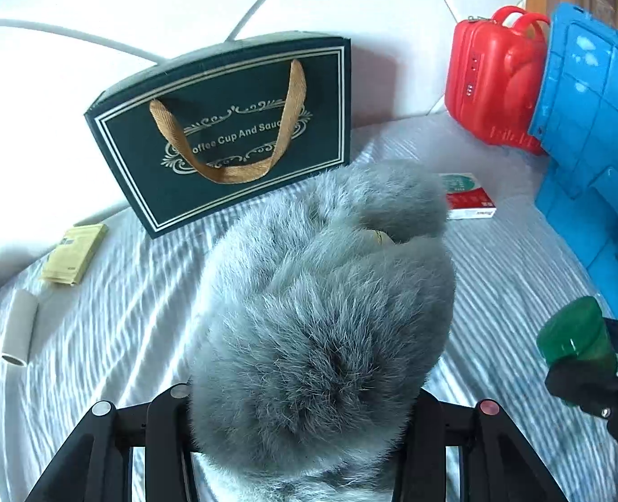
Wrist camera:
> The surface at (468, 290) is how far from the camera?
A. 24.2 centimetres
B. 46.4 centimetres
A. 24.2 centimetres
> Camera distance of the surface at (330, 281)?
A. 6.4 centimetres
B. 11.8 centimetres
A. 6.4 centimetres
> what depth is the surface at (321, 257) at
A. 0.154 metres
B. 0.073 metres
B. 0.073 metres
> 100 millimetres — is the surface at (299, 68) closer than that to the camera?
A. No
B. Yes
A. No
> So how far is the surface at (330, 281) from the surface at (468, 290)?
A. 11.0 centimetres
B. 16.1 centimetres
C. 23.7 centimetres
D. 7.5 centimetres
C. 23.7 centimetres
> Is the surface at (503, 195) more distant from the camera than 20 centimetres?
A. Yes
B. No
A. Yes
